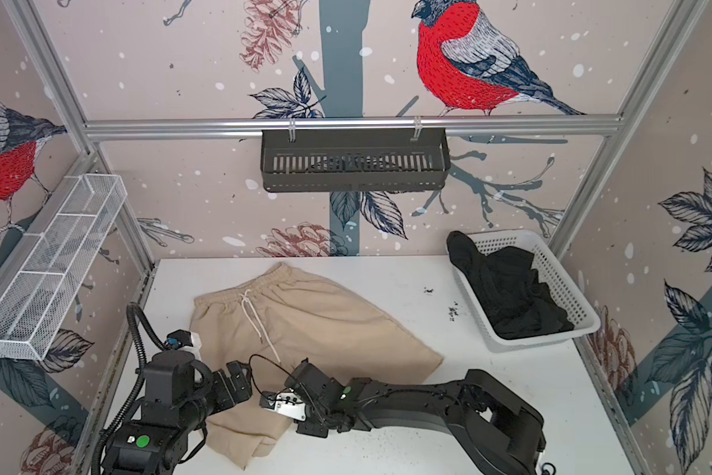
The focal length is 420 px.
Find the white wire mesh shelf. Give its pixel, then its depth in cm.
(59, 245), 82.7 cm
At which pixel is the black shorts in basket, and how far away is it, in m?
(506, 282), 1.100 m
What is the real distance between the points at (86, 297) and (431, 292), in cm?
86.3
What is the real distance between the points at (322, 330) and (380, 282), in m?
0.247
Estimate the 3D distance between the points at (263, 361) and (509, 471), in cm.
39.3
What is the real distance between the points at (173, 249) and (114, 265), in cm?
17.1
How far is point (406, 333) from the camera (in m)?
1.061
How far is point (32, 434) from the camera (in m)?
0.814
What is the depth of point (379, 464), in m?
0.860
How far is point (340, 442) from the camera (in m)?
0.890
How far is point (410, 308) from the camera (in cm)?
111.9
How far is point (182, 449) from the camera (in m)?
0.551
